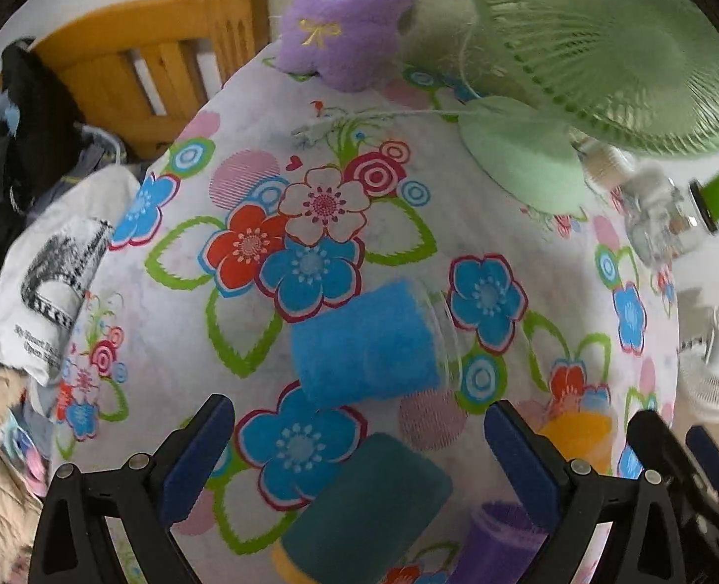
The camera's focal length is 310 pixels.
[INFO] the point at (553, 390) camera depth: 21.7 cm
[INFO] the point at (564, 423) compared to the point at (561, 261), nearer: The point at (564, 423)
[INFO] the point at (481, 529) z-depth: 14.3 cm
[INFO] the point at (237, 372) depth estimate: 19.1 cm
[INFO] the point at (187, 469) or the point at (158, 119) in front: The point at (187, 469)
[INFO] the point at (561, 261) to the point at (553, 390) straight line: 12.7 cm
